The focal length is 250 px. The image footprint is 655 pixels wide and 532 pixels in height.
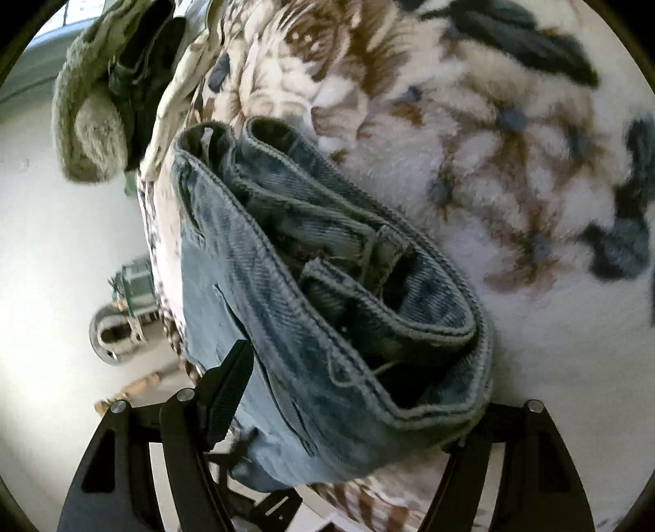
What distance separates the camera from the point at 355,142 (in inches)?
3.79

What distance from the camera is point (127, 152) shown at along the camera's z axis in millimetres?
295

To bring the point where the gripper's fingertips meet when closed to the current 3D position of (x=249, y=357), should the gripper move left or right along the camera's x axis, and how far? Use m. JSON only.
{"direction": "left", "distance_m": 0.034}

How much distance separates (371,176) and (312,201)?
0.03 m

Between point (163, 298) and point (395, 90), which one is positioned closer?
point (395, 90)

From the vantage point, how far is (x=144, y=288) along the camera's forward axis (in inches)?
62.38

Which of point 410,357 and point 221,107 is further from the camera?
point 221,107

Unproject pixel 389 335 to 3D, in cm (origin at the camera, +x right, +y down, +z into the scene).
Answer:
(1.9, 1.7, 7.2)

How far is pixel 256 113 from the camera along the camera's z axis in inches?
5.54

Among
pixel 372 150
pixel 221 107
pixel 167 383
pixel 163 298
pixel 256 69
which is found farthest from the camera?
pixel 167 383

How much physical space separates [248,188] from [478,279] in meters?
0.10

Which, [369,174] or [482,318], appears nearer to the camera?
[482,318]

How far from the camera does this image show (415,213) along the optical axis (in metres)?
0.09

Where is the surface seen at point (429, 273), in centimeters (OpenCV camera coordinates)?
(3.5, -0.1, 8.1)

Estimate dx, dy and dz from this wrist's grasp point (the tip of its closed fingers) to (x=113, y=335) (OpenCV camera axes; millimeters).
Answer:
(-1764, 441, 1355)

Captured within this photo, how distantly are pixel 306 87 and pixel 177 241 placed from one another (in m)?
0.32

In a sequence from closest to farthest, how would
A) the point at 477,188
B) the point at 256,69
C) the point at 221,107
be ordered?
the point at 477,188, the point at 256,69, the point at 221,107

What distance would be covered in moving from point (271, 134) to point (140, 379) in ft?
7.84

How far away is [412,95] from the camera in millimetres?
73

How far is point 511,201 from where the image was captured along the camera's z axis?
61 mm

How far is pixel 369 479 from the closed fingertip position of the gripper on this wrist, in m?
0.11

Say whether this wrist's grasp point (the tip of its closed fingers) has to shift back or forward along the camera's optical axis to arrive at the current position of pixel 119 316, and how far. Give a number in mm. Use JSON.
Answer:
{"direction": "forward", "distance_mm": 1392}

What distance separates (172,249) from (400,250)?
410mm

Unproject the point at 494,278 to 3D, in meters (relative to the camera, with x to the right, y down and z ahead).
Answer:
(0.055, 0.000, 0.069)

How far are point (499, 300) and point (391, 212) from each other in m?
0.05

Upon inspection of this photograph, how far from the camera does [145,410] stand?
0.07 m

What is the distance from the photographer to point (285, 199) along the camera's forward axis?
102 millimetres
